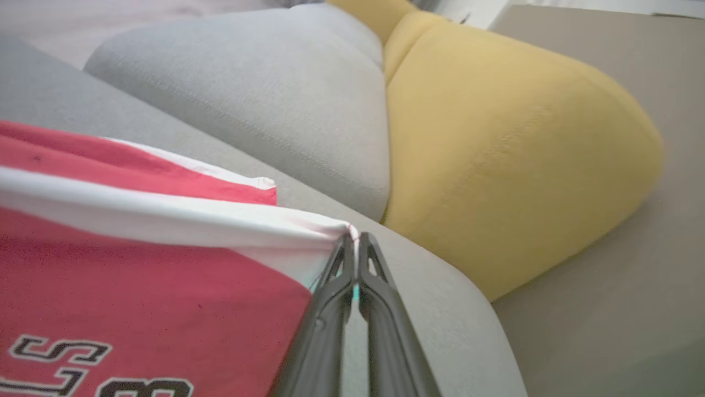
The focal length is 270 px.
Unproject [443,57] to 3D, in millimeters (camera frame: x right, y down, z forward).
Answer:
(258, -465, 764)

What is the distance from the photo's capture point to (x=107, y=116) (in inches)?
9.73

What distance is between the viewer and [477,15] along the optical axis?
61.44 inches

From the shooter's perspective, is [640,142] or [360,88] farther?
[360,88]

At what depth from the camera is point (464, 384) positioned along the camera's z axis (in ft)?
0.85

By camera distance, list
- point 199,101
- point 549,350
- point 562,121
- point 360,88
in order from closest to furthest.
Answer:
point 562,121 < point 199,101 < point 549,350 < point 360,88

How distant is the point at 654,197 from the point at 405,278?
48.0cm

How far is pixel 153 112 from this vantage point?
0.30 meters

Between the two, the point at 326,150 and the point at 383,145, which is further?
the point at 383,145

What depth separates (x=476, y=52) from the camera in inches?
23.66

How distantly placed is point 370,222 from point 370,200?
13.8 cm

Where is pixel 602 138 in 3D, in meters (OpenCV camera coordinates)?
(0.343, -0.114, 0.361)

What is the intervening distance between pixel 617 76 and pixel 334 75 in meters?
0.68

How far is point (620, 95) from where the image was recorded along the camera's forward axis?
0.36m

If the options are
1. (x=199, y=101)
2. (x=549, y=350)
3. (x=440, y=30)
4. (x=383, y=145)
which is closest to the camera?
(x=199, y=101)

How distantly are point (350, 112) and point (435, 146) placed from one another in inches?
8.75

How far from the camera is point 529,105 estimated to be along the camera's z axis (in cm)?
37.6

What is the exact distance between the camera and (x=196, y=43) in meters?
0.48

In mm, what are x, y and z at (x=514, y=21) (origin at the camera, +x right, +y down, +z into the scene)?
(715, -879, 1164)

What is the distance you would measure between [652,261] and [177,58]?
2.701ft

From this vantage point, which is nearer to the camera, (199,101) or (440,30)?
(199,101)

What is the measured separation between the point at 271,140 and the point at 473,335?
1.348 ft

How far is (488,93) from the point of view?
45.4 cm
